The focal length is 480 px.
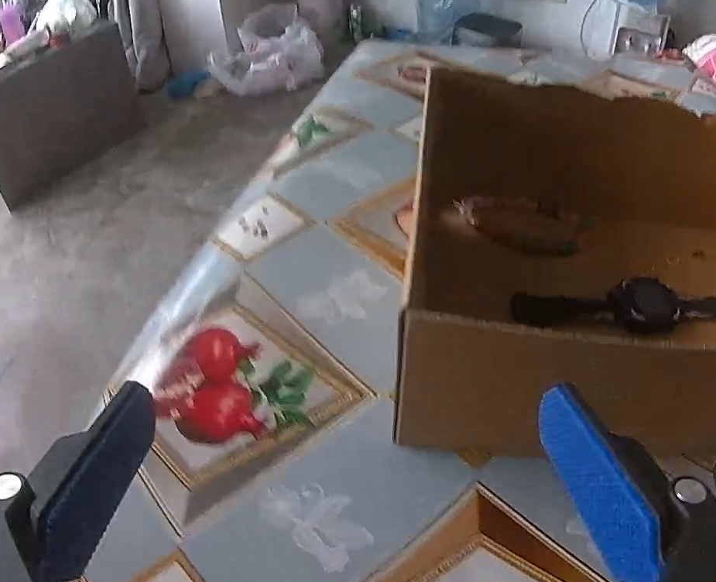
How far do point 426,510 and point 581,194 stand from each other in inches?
10.49

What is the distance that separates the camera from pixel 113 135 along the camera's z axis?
1.318 m

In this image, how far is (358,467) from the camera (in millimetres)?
234

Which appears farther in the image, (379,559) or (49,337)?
(49,337)

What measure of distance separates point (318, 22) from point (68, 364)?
62.79 inches

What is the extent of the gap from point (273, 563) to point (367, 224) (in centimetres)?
24.5

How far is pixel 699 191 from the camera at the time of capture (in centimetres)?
31.6

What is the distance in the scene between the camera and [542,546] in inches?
7.81

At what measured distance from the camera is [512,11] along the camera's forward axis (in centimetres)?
170.8

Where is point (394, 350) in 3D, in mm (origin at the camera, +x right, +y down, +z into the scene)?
(22, 35, 282)

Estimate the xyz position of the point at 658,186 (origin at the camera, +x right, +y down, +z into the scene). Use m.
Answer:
(0.244, -0.080, 0.323)

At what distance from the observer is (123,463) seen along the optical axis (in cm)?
8.8

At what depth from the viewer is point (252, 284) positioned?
319mm

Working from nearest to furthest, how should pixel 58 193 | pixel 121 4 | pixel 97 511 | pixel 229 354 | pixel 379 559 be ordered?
pixel 97 511 → pixel 379 559 → pixel 229 354 → pixel 58 193 → pixel 121 4

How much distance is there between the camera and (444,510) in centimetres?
21.6

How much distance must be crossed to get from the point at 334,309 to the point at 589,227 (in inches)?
8.32

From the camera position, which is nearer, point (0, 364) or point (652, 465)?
point (652, 465)

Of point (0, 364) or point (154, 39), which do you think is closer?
point (0, 364)

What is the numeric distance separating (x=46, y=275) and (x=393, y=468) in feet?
3.560

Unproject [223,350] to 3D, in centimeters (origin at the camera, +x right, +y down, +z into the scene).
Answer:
(-8.3, 3.8, 28.4)

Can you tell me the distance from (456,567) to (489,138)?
27.8 centimetres

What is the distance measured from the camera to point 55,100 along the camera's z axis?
43.04 inches

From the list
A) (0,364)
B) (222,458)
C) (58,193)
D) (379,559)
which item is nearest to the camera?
(379,559)
